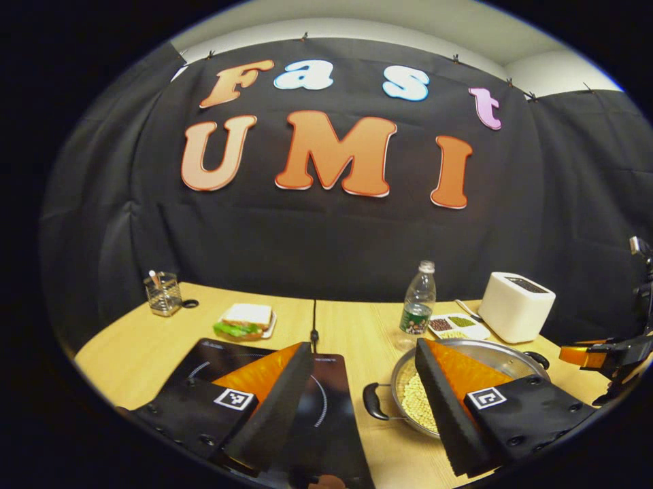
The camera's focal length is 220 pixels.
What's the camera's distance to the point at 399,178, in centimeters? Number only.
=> 64.7
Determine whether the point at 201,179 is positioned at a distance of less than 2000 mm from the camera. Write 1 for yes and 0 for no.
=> 1
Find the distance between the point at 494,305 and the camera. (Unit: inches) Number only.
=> 16.0
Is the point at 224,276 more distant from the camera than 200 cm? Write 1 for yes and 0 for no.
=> 0
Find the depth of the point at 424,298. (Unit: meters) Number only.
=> 0.344
